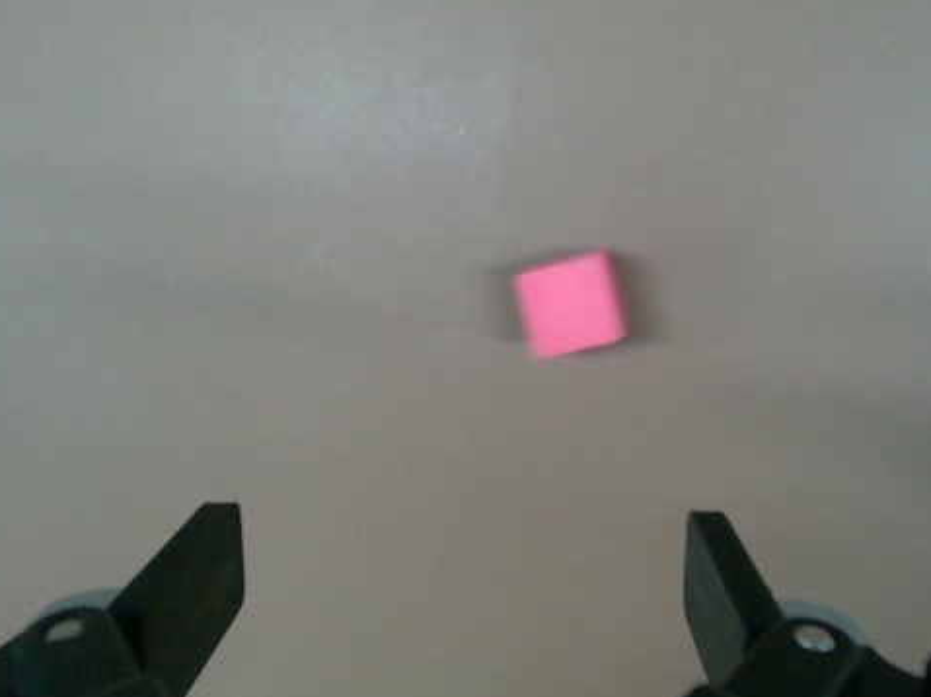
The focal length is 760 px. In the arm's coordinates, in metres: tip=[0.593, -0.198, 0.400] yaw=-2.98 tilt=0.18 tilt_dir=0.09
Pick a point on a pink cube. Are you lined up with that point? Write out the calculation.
Pink cube: at (569, 304)
Going straight down, the gripper lands at: (592, 321)
Gap right in the image ≈ -0.015 m
Gap up in the image ≈ 0.012 m
Image right, in the arm's axes = (cos(yaw), sin(yaw)) = (cos(-2.98), sin(-2.98)) = (-0.987, -0.161)
Image up, in the arm's axes = (-sin(yaw), cos(yaw)) = (0.161, -0.987)
Move = gap right × image right + gap up × image up = -0.015 × (-0.987, -0.161) + 0.012 × (0.161, -0.987) = (0.017, -0.009) m
Goal = tip + move = (0.593, -0.198) + (0.017, -0.009) = (0.610, -0.207) m
Distance to move = √(0.017² + (-0.009)²) = 0.019 m
Lined up (within 0.02 m)? 0.019 < 0.02, so yes
